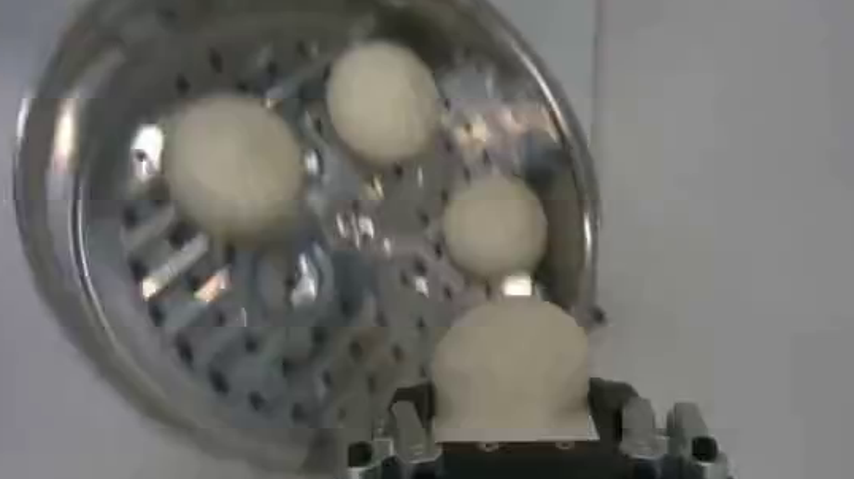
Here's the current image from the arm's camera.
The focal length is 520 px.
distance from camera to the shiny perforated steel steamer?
29.6 cm
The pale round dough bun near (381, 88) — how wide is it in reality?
7.2 cm
